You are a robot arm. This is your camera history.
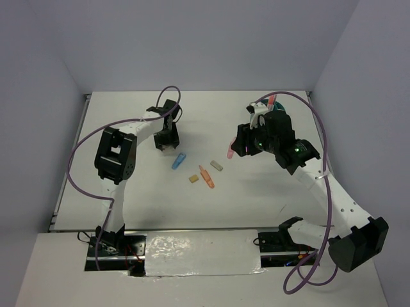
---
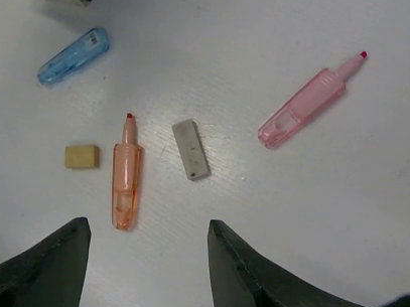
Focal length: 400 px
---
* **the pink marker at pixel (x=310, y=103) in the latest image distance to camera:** 33.9cm
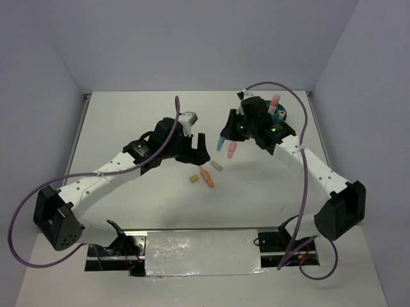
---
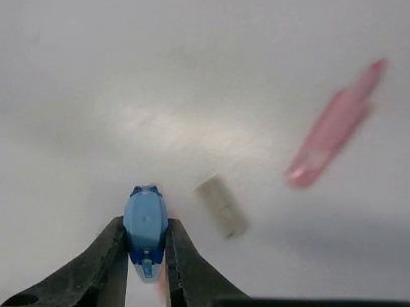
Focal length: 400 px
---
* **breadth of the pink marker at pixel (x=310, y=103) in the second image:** 2.6cm
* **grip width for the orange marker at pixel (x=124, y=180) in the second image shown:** 2.8cm
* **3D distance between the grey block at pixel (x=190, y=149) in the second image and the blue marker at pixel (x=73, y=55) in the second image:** 15.8cm
